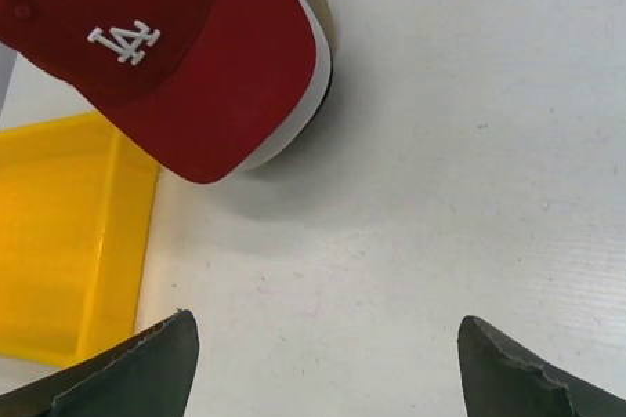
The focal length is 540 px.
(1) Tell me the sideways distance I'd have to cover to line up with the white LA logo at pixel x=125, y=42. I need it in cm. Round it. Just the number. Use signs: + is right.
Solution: -13
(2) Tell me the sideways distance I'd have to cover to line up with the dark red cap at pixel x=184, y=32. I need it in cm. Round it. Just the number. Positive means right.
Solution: -10
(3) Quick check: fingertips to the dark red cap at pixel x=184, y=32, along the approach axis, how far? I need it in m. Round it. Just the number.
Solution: 0.24
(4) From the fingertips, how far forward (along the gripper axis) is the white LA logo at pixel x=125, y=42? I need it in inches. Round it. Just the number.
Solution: 9
